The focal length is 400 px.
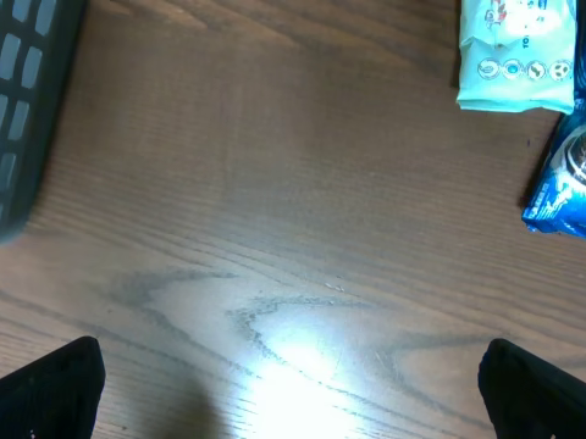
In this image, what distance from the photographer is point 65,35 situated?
28.5 cm

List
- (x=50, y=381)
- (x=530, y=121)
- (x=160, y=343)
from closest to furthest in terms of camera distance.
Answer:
(x=50, y=381) < (x=530, y=121) < (x=160, y=343)

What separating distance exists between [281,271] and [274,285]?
13mm

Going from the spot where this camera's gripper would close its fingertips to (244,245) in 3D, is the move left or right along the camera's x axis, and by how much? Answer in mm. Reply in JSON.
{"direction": "left", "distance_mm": 35}

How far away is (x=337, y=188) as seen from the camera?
0.30 m

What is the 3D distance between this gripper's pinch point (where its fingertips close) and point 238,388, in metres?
0.25

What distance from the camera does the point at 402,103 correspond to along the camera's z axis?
29.6 centimetres

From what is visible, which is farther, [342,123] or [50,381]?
[342,123]

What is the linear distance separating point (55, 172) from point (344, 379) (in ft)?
0.93

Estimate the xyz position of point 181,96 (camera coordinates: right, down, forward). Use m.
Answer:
(-0.086, -0.094, 0.304)

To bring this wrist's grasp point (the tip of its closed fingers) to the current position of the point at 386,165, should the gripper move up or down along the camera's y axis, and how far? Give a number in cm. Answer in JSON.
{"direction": "up", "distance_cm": 7.5}

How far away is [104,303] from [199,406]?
0.11 meters

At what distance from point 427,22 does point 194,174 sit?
0.683 ft

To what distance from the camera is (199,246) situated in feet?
1.02

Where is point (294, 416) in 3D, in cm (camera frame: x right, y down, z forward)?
(0.1, 15.7, 31.4)

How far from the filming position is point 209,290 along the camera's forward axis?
312 millimetres

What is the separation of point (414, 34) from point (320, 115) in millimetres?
90

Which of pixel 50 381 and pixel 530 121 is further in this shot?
pixel 530 121

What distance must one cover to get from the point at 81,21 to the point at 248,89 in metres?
0.14

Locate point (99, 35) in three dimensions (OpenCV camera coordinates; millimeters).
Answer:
(-151, -143, 304)

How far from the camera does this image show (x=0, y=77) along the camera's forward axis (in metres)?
0.23

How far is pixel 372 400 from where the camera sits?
1.018 feet

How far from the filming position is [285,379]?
31.3cm

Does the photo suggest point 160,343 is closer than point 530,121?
No

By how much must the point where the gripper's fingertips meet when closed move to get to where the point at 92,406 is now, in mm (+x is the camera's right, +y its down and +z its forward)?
(-48, 13, 2)

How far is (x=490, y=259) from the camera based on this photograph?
0.981 ft

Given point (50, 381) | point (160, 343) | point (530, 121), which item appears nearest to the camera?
point (50, 381)
